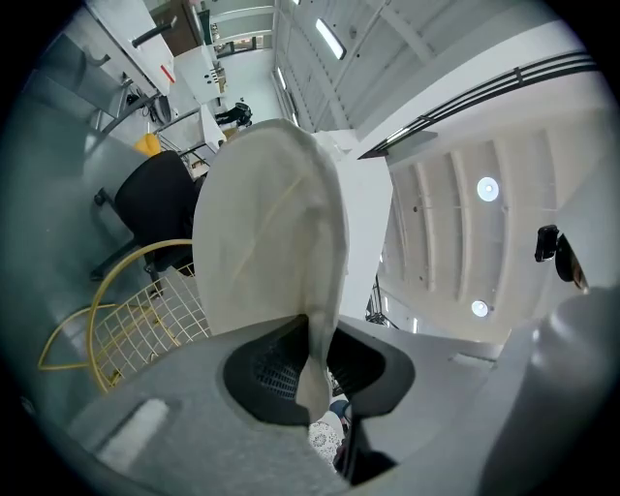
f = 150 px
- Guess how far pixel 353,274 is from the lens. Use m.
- approx. 3.236 m
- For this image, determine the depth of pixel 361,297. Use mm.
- approx. 3467 mm
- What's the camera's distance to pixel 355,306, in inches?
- approx. 137.2 in
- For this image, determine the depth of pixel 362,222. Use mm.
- approx. 3114 mm
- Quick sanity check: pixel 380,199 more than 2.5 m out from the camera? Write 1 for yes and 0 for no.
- 1
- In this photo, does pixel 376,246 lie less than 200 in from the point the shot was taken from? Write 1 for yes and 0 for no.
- 1
